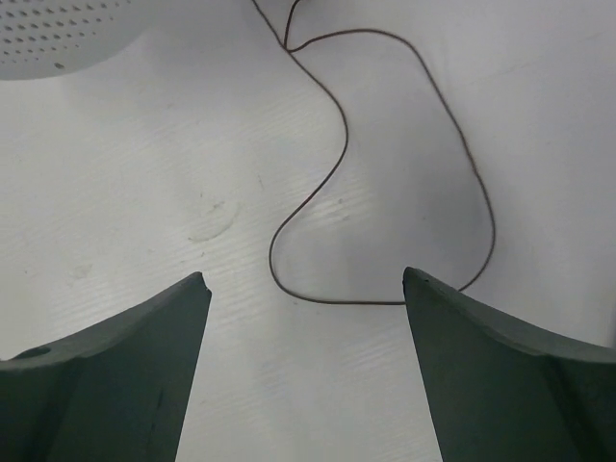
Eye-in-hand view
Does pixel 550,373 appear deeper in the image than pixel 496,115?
No

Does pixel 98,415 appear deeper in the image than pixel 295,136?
No

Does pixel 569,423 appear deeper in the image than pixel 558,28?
No

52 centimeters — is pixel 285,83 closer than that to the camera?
Yes

